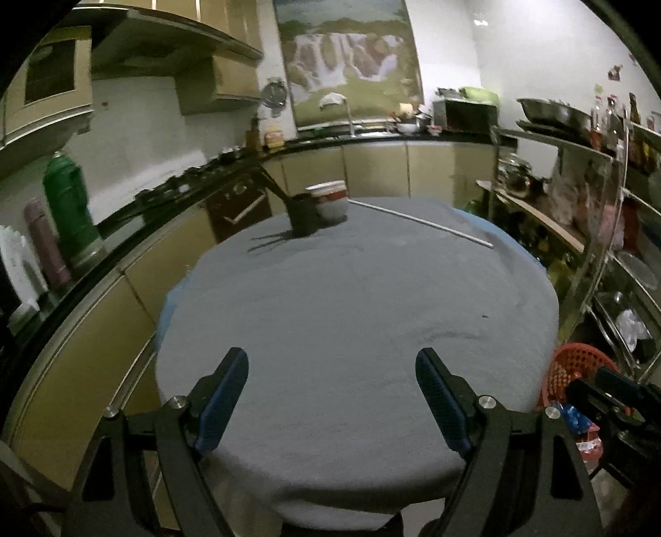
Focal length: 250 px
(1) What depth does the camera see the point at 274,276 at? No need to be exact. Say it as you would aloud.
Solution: fifty-three centimetres
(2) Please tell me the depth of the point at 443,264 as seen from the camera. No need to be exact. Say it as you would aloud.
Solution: forty-eight centimetres
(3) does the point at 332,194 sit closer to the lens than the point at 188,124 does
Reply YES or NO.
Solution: YES
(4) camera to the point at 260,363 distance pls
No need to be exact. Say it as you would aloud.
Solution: thirty-five centimetres
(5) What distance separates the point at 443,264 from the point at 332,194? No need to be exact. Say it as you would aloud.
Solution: thirty-five centimetres
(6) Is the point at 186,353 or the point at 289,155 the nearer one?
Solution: the point at 186,353
